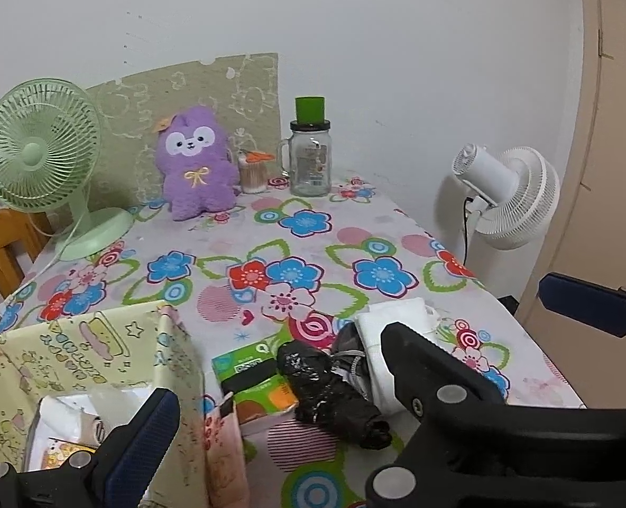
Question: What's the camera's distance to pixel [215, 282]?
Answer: 0.389 m

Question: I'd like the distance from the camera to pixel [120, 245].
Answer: 0.486 m

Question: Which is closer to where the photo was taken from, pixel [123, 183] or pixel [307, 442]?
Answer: Pixel [307, 442]

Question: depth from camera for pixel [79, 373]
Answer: 0.212 m

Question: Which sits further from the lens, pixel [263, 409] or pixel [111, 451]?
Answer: Pixel [263, 409]

